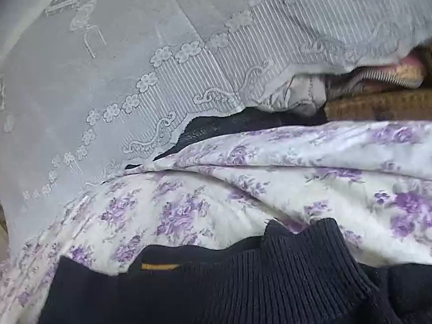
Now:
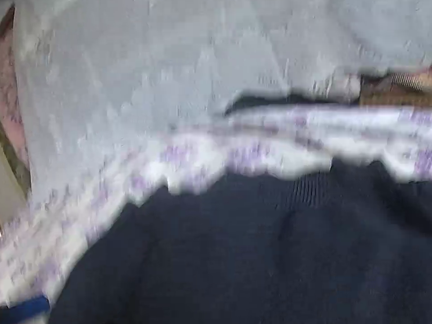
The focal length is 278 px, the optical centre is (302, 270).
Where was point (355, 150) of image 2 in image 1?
[304, 198]
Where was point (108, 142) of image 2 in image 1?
[71, 188]
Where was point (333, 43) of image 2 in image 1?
[284, 43]
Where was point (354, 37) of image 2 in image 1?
[309, 32]
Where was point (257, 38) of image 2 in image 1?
[198, 52]
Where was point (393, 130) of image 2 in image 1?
[359, 159]
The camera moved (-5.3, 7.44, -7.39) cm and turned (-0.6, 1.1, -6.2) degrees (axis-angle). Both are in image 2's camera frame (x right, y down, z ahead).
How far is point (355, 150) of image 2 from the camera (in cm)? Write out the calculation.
Same point in image 1: (304, 198)
Lens distortion: too large to triangulate
Estimated depth ≈ 27.1 cm
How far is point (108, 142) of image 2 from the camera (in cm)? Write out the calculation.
Same point in image 1: (71, 188)
Lens distortion: too large to triangulate
Estimated depth ≈ 60.4 cm
